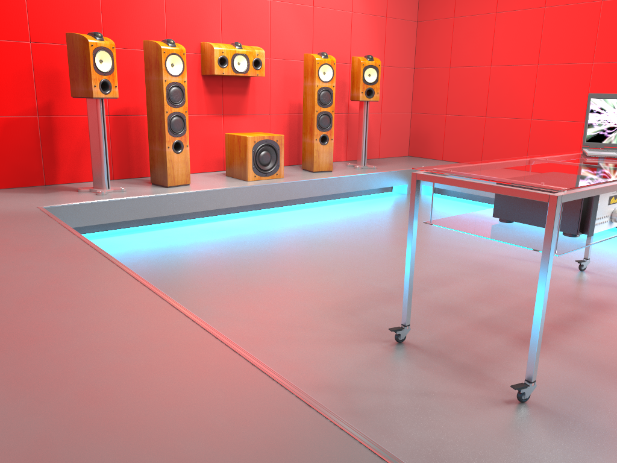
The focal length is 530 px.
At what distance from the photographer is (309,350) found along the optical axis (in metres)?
2.03

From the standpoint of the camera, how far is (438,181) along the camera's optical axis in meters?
1.87

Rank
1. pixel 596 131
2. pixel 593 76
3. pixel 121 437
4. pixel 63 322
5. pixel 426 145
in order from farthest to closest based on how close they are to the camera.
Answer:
1. pixel 426 145
2. pixel 593 76
3. pixel 596 131
4. pixel 63 322
5. pixel 121 437

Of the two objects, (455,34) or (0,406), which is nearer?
(0,406)

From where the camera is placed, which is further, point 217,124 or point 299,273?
point 217,124

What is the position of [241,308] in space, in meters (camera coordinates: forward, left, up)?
(2.41, 0.30, -0.35)

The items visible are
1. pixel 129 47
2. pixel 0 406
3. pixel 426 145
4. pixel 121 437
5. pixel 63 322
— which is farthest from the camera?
pixel 426 145

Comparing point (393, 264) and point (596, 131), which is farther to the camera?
point (393, 264)

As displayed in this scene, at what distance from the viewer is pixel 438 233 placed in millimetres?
3805

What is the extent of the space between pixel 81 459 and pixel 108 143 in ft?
11.5

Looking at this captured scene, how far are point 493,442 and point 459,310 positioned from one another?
3.19 feet

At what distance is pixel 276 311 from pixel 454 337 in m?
0.77

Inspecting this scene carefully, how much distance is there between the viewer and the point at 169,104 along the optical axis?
3820 mm

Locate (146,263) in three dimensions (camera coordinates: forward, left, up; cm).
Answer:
(302, 92, -18)

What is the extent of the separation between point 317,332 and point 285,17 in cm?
363

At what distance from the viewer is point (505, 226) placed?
6.52ft

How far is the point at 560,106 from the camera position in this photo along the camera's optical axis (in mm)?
4879

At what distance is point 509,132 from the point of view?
5.31 m

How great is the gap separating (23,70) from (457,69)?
411 cm

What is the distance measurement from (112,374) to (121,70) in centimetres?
332

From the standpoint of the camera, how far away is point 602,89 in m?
4.58

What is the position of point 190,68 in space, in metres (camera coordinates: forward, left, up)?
(4.45, 0.98, 1.36)

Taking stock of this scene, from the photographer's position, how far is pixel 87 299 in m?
1.82
